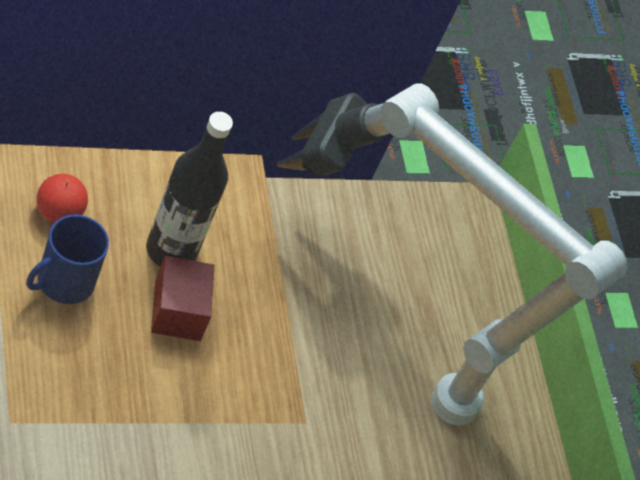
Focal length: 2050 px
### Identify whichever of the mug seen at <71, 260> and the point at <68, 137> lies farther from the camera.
the point at <68, 137>

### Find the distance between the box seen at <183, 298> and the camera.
2.80 m

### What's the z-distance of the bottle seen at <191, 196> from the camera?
2.77 m

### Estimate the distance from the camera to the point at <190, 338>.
2.85 m

